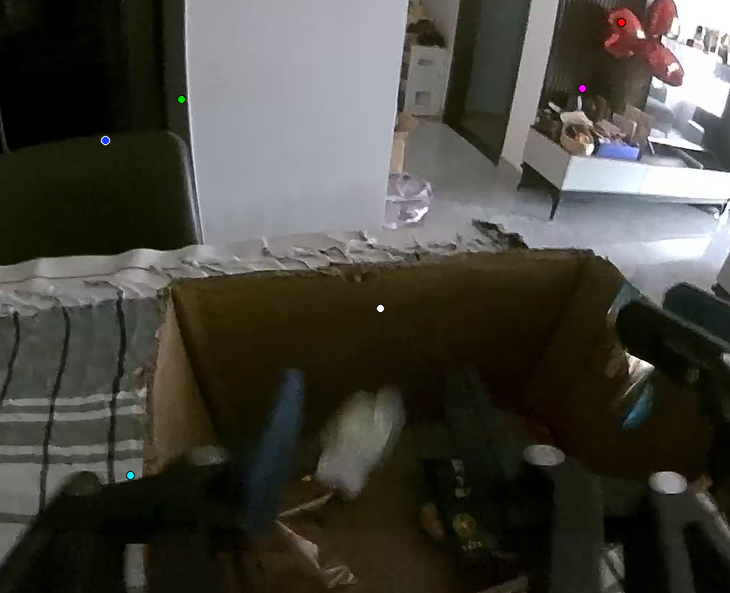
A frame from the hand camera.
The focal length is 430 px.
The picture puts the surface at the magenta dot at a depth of 2020 mm.
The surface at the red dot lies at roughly 1662 mm from the camera.
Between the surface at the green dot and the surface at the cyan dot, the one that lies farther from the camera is the surface at the green dot.
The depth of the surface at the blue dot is 443 mm.
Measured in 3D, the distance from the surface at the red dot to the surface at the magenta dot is 475 mm.
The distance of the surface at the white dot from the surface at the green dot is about 1067 mm.
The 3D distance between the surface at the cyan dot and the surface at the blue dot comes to 405 mm.
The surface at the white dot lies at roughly 210 mm from the camera.
